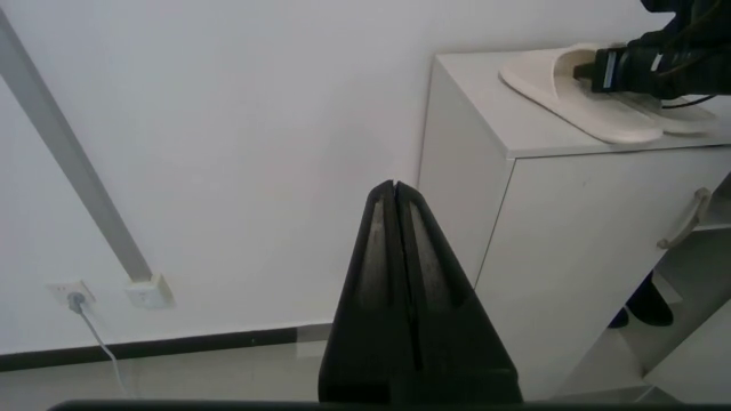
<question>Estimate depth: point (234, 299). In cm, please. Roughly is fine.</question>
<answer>Its depth is about 83 cm.</answer>
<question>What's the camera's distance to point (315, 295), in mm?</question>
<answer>Estimated at 853 mm.</answer>
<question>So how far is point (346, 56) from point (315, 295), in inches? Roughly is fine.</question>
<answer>Roughly 21 in.</answer>
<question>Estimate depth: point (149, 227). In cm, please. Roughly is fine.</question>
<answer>About 67 cm.</answer>
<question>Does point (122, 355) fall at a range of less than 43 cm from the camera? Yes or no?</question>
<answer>no</answer>
